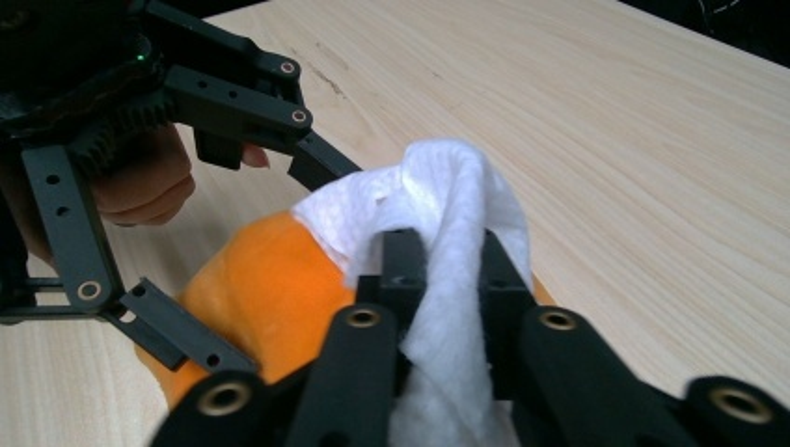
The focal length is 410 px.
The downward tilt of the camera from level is 51 degrees.
